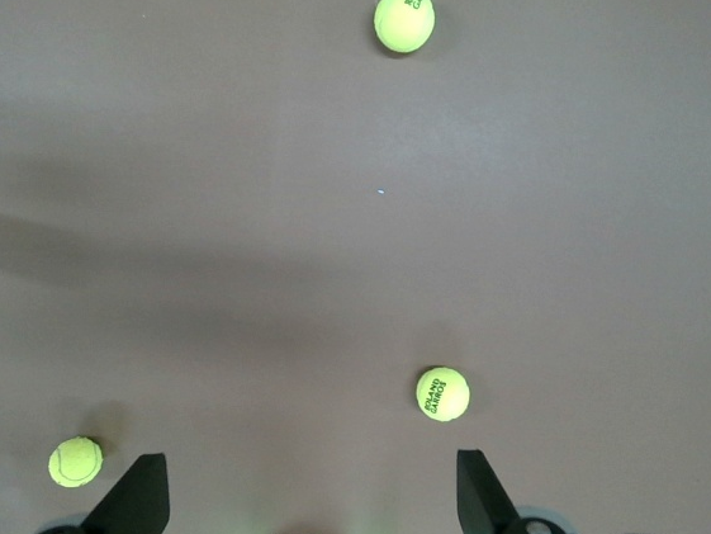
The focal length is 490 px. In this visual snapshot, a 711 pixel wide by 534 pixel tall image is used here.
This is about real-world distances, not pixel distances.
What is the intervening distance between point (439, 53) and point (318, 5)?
157mm

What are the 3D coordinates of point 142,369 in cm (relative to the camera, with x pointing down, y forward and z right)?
(14.5, 68.0, -30.1)

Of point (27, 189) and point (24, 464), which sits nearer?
point (27, 189)

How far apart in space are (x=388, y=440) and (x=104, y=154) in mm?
546

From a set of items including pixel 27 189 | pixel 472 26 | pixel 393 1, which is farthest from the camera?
pixel 27 189

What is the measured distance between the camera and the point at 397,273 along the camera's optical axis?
65.2cm

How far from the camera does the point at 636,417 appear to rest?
68.0 centimetres

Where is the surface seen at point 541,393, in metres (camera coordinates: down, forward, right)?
(0.176, 0.677, 0.257)

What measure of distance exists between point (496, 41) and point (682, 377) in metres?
0.51

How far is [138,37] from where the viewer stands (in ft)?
1.99

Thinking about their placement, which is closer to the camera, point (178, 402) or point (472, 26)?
point (472, 26)

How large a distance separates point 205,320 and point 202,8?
39.5 cm

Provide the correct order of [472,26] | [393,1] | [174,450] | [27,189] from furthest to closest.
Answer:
[174,450], [27,189], [472,26], [393,1]

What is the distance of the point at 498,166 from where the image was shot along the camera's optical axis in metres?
0.63

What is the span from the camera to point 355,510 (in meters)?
0.71

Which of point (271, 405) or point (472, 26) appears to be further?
point (271, 405)

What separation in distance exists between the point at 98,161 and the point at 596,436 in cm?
77.4

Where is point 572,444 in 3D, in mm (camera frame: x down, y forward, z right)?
(251, 689, 306)

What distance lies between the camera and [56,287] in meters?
0.66

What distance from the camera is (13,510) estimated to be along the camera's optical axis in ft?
2.37

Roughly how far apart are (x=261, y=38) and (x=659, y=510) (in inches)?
33.40

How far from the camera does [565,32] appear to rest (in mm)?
599

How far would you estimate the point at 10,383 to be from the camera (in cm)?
68.7
